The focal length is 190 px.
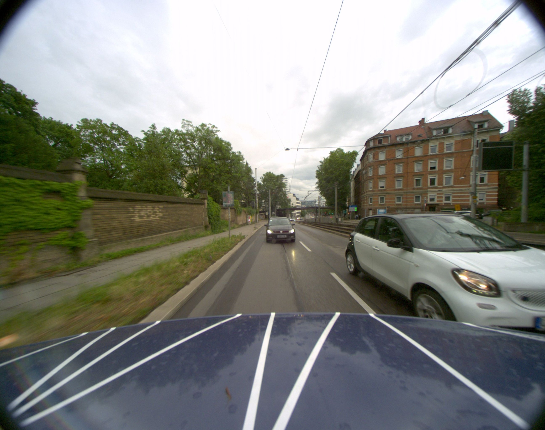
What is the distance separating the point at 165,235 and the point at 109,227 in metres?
3.00

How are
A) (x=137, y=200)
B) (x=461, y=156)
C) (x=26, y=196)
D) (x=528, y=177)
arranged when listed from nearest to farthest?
(x=26, y=196) < (x=137, y=200) < (x=528, y=177) < (x=461, y=156)

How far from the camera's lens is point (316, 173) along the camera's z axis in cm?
6598

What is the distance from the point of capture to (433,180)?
4342 centimetres

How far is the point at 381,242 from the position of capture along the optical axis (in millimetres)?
4768

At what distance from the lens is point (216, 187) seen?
26934 mm

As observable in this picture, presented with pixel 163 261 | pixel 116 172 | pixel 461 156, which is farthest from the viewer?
pixel 461 156

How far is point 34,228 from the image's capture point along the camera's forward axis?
4.53 metres

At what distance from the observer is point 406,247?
11.7 feet

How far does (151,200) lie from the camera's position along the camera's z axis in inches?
339

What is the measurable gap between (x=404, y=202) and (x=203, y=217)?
145 ft

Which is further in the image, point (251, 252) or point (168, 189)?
point (168, 189)

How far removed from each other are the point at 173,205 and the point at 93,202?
4309 millimetres

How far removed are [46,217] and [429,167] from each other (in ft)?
173

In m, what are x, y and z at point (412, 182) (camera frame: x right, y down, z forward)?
(29.94, -7.47, 41.16)

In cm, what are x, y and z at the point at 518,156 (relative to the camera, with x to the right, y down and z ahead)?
(2277, -568, 1777)

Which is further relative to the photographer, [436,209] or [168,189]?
[436,209]

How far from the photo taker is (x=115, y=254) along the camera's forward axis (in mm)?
6707

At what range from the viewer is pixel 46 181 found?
492 centimetres

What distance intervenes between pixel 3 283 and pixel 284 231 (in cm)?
980

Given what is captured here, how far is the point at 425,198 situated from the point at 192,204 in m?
42.9

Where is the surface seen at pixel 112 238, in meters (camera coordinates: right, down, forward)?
(-5.60, 0.73, 6.66)
